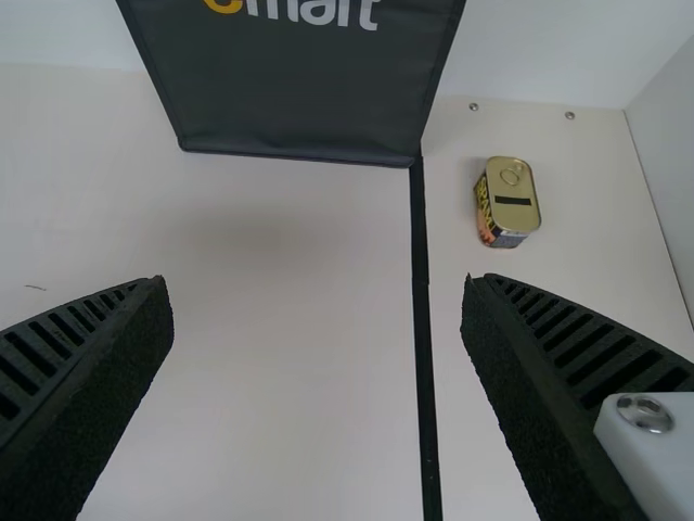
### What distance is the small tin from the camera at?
Looks like 48 cm.

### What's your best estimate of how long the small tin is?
It measures roughly 11 cm.

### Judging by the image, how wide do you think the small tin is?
7 cm

